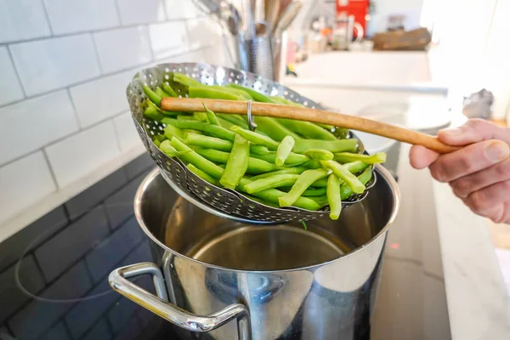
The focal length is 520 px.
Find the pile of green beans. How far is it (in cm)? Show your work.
Pixel: (261, 150)
Opposite edges: (144, 109), (365, 185)
Apparent span = √((365 − 144)² + (185 − 109)²) = 234 px
True span ≈ 19.9 cm
Depth = focal length × true span / apparent span = 520 × 19.9 / 234 = 44.2 cm
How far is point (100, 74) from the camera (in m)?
0.655
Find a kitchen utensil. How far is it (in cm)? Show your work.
Pixel: (309, 117)
Opposite edges: (167, 97), (457, 148)
Apparent span = √((457 − 167)² + (148 − 97)²) = 294 px
True span ≈ 26.2 cm
Depth = focal length × true span / apparent span = 520 × 26.2 / 294 = 46.3 cm
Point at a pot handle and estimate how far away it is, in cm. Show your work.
Pixel: (172, 309)
Opposite edges: (110, 275), (251, 333)
Apparent span = √((251 − 110)² + (333 − 275)²) = 152 px
True span ≈ 10.6 cm
Depth = focal length × true span / apparent span = 520 × 10.6 / 152 = 36.3 cm
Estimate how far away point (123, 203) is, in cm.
62.1
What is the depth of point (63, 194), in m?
0.624
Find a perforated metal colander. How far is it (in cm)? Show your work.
Pixel: (189, 178)
Opposite edges: (137, 73), (310, 219)
Apparent span = √((310 − 137)² + (219 − 73)²) = 226 px
True span ≈ 19.2 cm
Depth = focal length × true span / apparent span = 520 × 19.2 / 226 = 44.2 cm
